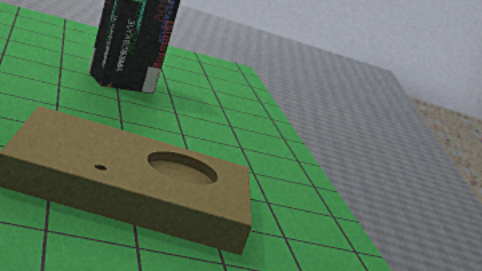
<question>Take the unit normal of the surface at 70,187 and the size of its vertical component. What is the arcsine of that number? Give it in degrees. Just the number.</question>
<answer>0</answer>
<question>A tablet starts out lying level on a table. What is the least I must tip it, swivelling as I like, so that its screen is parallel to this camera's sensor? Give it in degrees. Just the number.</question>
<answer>73</answer>
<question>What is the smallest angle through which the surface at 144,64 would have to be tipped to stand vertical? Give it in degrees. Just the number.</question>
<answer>0</answer>
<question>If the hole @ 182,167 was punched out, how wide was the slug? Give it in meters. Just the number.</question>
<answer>0.041</answer>
